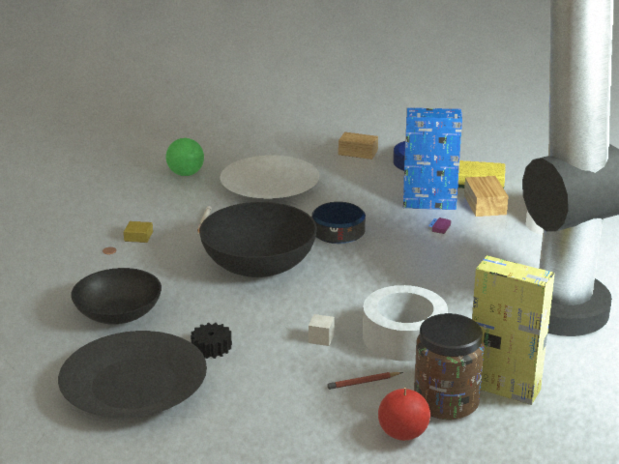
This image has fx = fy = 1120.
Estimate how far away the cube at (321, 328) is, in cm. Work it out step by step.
Real size ≈ 3.9 cm
Opposite edges: (319, 344), (323, 316)
Apparent size = √((323 - 319)² + (344 - 316)²) = 28 px
Distance = focal length · real size / apparent size = 1120 · 3.9 / 28 = 156.0 cm
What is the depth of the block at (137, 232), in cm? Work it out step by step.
Real size ≈ 4.5 cm
Opposite edges: (123, 232), (152, 232)
Apparent size = 152 - 123 = 29 px
Distance = focal length · real size / apparent size = 1120 · 4.5 / 29 = 173.8 cm
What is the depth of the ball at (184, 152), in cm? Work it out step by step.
Real size ≈ 6.3 cm
Opposite edges: (184, 138), (184, 175)
Apparent size = 175 - 138 = 37 px
Distance = focal length · real size / apparent size = 1120 · 6.3 / 37 = 190.7 cm
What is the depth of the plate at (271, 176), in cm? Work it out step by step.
Real size ≈ 16.8 cm
Opposite edges: (221, 176), (318, 176)
Apparent size = 318 - 221 = 97 px
Distance = focal length · real size / apparent size = 1120 · 16.8 / 97 = 194.0 cm
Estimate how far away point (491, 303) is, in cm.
134.9
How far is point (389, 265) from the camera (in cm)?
168.9
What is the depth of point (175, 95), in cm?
229.8
